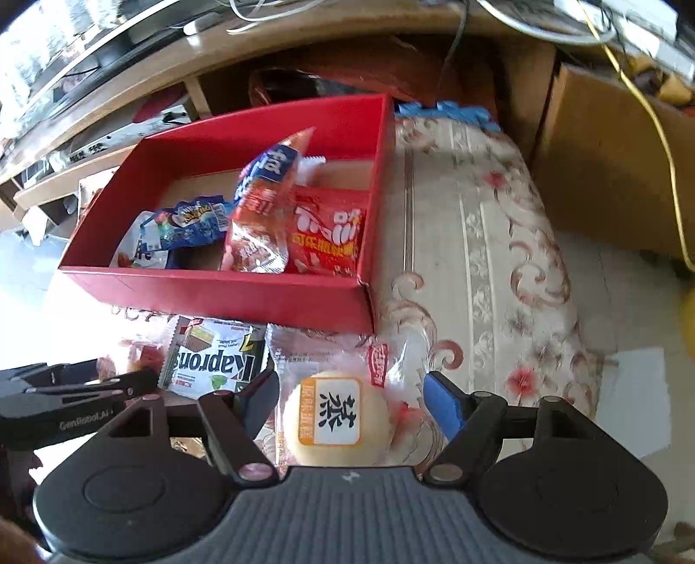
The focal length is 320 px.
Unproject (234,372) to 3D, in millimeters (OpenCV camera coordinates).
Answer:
(-75, 46, 198)

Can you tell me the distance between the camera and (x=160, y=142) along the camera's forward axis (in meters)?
0.29

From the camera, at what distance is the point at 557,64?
248 millimetres

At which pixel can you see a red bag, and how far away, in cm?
(326, 234), 22.8 cm

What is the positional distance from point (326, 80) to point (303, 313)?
0.32 meters

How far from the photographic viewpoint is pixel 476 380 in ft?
0.62

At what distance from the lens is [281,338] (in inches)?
8.71

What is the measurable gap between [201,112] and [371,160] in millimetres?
238

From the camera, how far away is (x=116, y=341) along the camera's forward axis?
0.792 feet

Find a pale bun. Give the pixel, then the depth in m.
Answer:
(339, 421), 0.153 m

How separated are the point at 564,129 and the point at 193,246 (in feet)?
1.22

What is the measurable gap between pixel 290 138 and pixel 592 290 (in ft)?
1.78

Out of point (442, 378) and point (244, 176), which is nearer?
point (442, 378)

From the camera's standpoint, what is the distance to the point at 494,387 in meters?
0.18

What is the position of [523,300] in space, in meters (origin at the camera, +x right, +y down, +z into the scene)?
(0.120, -0.001, 0.204)

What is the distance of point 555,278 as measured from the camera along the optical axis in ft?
0.67

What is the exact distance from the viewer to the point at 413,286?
0.734 feet

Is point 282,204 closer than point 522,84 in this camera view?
Yes

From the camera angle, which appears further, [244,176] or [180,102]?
[180,102]
